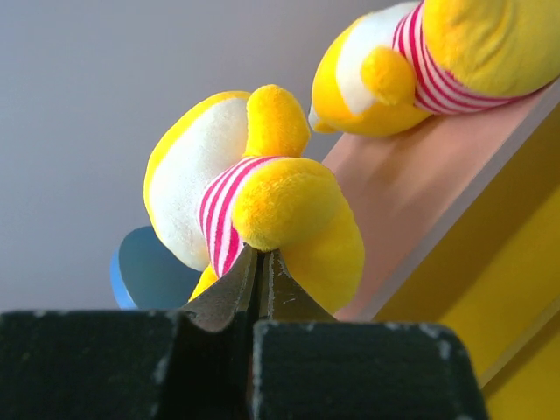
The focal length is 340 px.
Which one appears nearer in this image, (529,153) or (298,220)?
(298,220)

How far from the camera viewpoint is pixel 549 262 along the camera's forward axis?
26.3cm

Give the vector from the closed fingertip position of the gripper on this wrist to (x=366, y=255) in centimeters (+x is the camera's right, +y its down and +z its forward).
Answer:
(6.6, 1.2, 8.8)

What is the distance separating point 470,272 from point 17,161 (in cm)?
52.3

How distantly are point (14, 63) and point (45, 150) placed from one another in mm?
98

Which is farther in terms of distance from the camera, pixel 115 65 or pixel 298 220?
pixel 115 65

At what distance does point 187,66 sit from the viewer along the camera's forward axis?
409mm

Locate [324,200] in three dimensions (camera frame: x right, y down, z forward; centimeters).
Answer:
(1.7, -0.4, 13.1)

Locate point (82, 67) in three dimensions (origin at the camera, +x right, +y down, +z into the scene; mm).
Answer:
(-226, -166, 390)

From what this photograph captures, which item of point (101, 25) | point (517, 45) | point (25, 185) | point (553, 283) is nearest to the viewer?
point (517, 45)

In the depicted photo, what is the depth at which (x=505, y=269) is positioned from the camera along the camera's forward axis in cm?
28.7

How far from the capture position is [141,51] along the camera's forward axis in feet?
1.29

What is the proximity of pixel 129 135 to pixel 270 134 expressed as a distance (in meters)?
0.33

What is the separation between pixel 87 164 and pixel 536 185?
492 millimetres

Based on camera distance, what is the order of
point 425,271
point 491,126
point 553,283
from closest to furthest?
point 491,126
point 553,283
point 425,271

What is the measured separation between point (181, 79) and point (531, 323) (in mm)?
423

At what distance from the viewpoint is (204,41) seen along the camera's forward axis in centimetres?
40.2

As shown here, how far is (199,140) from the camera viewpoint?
192 mm

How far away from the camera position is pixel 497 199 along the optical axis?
12.92 inches

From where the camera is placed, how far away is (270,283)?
0.10 m

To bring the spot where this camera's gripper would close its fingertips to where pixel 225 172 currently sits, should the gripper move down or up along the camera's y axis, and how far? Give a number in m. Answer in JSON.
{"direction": "up", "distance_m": 0.037}

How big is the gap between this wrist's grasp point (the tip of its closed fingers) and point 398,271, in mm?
101

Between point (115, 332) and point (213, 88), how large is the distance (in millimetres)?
428

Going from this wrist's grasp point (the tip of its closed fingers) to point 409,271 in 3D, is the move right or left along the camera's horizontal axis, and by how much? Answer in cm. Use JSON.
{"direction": "right", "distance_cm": 8.7}

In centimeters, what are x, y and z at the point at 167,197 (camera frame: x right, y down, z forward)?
(-6.3, -0.8, 19.4)

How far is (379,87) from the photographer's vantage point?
20.0 centimetres
